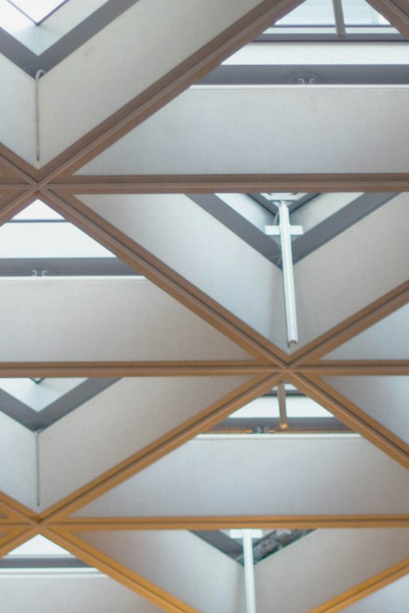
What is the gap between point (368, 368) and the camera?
16.8 m

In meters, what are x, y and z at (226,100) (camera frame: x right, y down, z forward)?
(0.22, -2.08, 14.46)

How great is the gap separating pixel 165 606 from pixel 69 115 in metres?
9.11

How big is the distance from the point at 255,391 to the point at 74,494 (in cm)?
293

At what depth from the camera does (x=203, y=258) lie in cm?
1562

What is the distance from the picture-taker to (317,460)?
19.3 m

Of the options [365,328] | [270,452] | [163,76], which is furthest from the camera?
[270,452]

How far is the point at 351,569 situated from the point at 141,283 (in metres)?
6.08

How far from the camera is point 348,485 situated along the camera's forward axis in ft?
62.8

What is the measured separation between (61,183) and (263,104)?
7.23 feet

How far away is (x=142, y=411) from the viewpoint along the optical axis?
1775 cm

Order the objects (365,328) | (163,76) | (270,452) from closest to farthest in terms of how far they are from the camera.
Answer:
(163,76), (365,328), (270,452)

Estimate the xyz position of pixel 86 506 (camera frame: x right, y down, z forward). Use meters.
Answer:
(-1.57, 2.67, 18.70)

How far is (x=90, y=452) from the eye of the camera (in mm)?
18063

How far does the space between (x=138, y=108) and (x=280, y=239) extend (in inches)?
144

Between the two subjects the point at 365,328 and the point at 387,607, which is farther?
the point at 387,607

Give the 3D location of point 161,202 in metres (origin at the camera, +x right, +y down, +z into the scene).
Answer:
(-0.47, -1.12, 15.41)

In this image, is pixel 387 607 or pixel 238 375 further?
pixel 387 607

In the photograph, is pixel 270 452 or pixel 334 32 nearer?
pixel 334 32

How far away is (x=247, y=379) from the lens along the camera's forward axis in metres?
16.8

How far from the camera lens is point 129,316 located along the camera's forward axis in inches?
653

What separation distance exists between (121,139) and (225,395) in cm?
404

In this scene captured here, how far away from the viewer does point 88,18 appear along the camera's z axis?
46.3ft
